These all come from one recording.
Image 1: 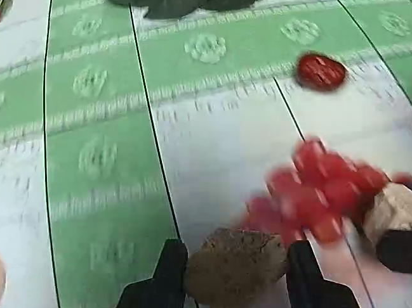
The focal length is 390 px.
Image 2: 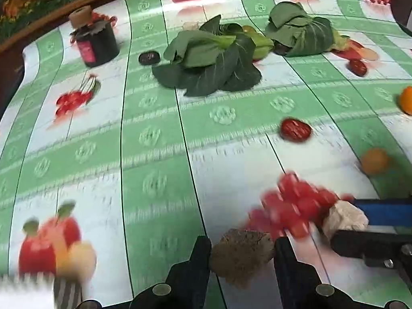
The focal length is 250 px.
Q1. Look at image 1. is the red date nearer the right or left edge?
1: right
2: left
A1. 1

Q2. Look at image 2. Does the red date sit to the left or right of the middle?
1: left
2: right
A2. 2

